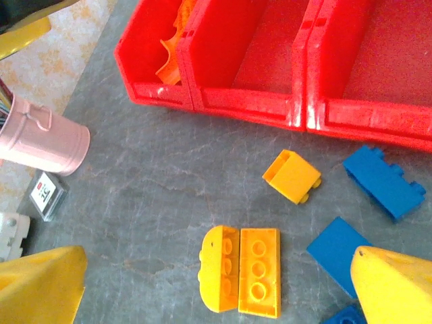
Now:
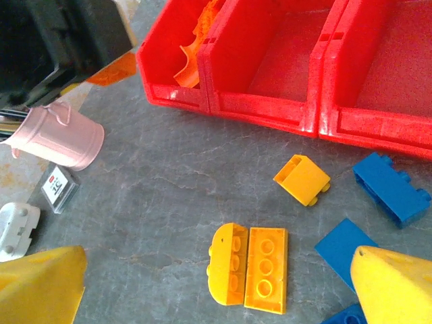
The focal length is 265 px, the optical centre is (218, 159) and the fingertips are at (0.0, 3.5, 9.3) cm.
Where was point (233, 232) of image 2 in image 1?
[222, 235]
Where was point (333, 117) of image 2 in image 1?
[321, 110]
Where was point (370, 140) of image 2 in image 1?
[360, 132]
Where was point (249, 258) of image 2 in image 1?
[241, 261]
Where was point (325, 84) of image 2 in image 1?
[309, 74]
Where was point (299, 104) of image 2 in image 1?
[284, 98]
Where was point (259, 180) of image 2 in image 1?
[248, 178]
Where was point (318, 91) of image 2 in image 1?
[303, 83]
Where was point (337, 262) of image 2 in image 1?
[332, 262]
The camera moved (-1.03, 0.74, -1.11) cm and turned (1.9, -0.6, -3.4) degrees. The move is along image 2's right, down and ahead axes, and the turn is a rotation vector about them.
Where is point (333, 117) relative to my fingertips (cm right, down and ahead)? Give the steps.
Match in image 1: (321, 110)
Lens distortion: small
Without the rotation = (321, 110) rotated by (-1.9, 0.6, 3.4) degrees = (326, 125)
Parallax in y = 125 − 117 = 8 px, too small to triangulate
Depth by eye ≈ 20.2 cm
Right of the camera = (x − centre x) × depth / focal length = (333 − 218) × 20.2 / 265 = 8.8 cm
Down from the camera = (y − centre y) × depth / focal length = (117 − 159) × 20.2 / 265 = -3.2 cm
From the fingertips = (right, down, depth) − fingertips = (8.8, -3.2, 20.2) − (0.0, 3.5, 9.3) = (8.8, -6.7, 10.9) cm
Is that point where the fingertips would close? no
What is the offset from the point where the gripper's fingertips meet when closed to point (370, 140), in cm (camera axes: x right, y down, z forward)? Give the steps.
Match in image 1: (360, 132)
Lens distortion: small
Without the rotation = (360, 132) rotated by (-1.9, 0.6, 3.4) degrees = (364, 149)
Parallax in y = 149 − 140 = 9 px, too small to triangulate
Depth by eye ≈ 19.2 cm
Right of the camera ≈ 11.2 cm
Down from the camera ≈ -1.4 cm
From the fingertips = (right, down, depth) − fingertips = (11.2, -1.4, 19.2) − (0.0, 3.5, 9.3) = (11.2, -4.9, 9.9) cm
Is that point where the fingertips would close? no
